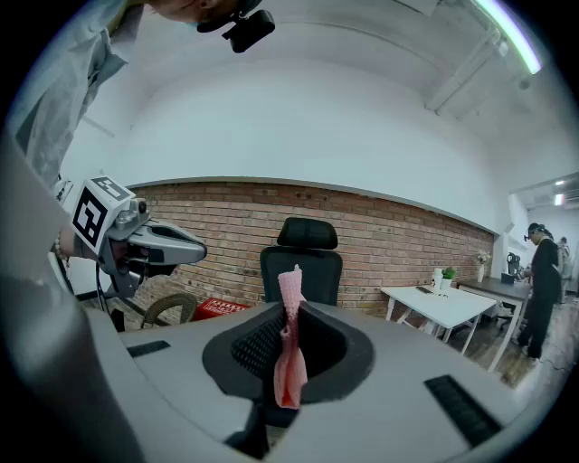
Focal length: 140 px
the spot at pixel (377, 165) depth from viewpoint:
90.1 cm
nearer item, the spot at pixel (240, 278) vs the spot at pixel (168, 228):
the spot at pixel (168, 228)
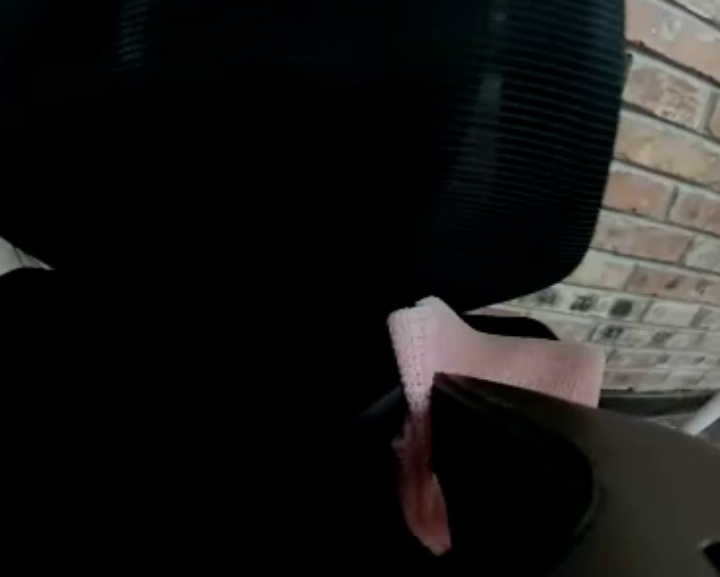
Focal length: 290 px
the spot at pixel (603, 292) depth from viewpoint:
31.8 cm
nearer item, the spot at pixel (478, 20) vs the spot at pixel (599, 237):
the spot at pixel (478, 20)
